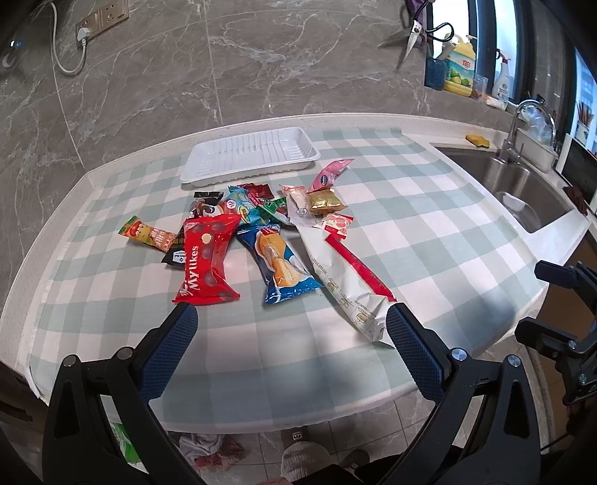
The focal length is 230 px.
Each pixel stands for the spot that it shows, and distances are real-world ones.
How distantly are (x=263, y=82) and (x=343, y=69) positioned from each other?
0.262 m

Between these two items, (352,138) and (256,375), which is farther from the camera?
(352,138)

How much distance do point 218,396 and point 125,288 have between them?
22.7 cm

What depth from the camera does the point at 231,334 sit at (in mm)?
244

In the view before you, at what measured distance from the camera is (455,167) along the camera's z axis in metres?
0.523

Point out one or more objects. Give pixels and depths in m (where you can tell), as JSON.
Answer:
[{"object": "bench", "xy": [440, 123], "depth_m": 0.763}, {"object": "checked cloth", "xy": [429, 224], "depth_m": 0.361}, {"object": "white tray", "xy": [250, 155], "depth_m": 0.594}, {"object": "grey stone wall", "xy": [261, 56], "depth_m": 0.492}, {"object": "sink", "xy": [522, 187]}, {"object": "pink packet", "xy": [330, 174], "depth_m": 0.462}]

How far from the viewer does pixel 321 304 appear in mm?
268

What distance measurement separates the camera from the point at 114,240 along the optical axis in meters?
0.374

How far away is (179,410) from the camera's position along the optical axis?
0.571 ft

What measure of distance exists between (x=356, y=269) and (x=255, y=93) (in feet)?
1.949

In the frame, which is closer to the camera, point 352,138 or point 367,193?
point 367,193

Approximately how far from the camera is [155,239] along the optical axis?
0.334 meters

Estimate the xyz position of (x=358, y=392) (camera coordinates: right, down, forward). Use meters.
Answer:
(0.068, 0.151, 0.190)

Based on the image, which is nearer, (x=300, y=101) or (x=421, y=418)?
(x=300, y=101)

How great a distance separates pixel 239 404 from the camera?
0.185 meters

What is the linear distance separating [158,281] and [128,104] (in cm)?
56.4

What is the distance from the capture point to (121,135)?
512mm

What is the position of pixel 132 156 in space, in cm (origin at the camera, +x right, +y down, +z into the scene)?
(-49.9, -27.3, 56.3)
